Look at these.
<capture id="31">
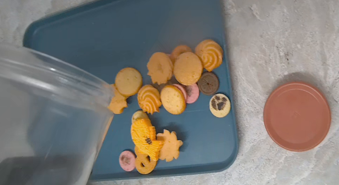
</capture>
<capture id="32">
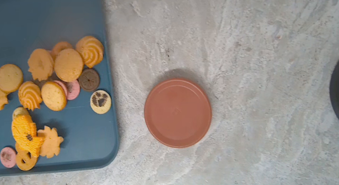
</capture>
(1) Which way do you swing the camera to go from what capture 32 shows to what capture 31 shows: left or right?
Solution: left
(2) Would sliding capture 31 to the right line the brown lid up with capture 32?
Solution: no
